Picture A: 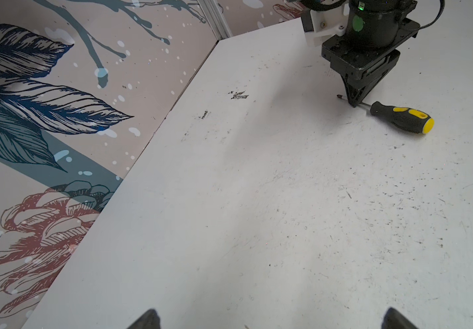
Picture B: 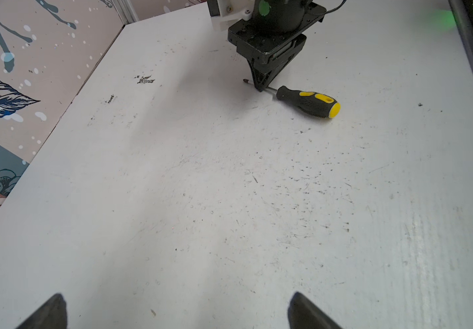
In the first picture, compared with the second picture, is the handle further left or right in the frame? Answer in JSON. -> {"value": "right"}
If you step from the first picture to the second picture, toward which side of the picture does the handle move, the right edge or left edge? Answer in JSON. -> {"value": "left edge"}
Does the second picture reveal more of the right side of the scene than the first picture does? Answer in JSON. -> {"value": "yes"}
